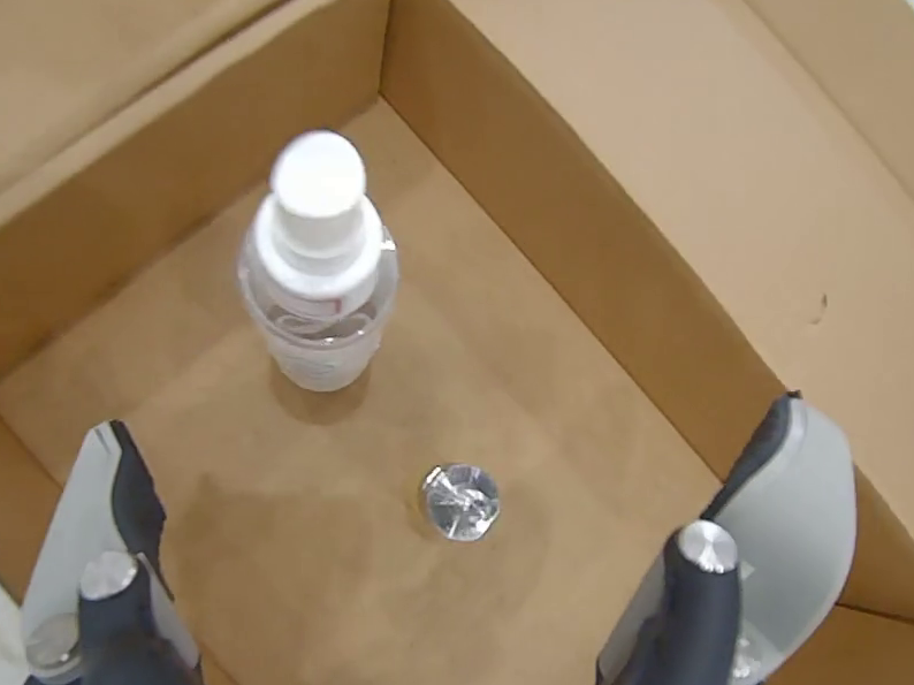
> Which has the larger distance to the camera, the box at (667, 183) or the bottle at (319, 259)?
The box
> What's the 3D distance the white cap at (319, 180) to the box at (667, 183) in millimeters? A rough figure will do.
148 millimeters
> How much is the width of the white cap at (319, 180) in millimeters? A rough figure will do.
15 millimeters
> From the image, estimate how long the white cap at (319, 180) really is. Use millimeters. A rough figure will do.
22 millimeters
